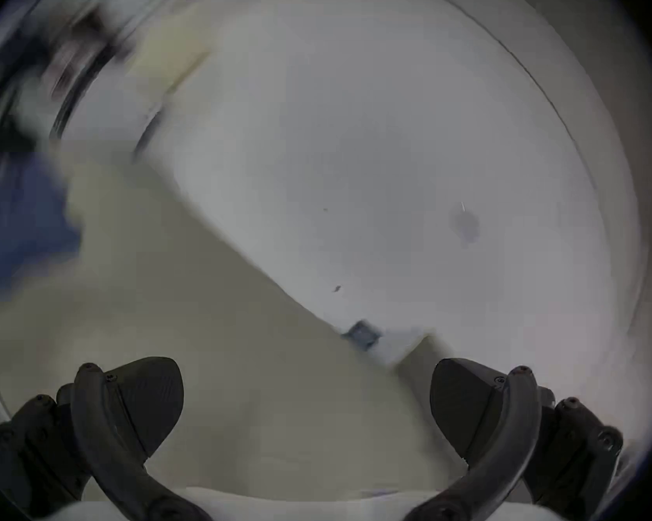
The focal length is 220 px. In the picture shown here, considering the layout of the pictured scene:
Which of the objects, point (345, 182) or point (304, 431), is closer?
point (304, 431)

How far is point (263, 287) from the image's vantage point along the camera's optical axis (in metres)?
1.040

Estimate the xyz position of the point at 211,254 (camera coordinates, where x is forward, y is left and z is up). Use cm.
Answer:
(99.2, 56.1, 2.6)

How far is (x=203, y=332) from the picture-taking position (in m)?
0.534

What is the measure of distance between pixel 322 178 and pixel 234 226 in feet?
1.772

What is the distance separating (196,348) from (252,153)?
3.203 feet

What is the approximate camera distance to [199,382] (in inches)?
15.44

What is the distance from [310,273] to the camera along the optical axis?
1184 mm

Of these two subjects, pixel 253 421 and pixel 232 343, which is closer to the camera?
pixel 253 421

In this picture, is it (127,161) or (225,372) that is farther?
(127,161)

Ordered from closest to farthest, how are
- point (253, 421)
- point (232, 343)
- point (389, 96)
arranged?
point (253, 421)
point (232, 343)
point (389, 96)

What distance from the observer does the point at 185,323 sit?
0.515 meters

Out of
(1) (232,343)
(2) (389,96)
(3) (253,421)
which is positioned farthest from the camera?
(2) (389,96)

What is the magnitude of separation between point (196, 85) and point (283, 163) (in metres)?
0.818

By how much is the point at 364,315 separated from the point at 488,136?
4.265 feet

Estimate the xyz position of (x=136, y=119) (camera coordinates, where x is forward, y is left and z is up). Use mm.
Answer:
(922, 1280, 958)

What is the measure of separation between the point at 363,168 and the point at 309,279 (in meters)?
0.648

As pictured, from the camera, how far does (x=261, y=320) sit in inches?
30.58

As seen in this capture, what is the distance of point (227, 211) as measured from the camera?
1.110m

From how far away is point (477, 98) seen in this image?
0.905 metres

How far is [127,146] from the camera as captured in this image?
3.166 ft

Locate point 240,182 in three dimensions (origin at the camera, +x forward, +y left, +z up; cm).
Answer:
(107.8, 45.1, 41.8)

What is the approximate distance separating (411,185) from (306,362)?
946 millimetres
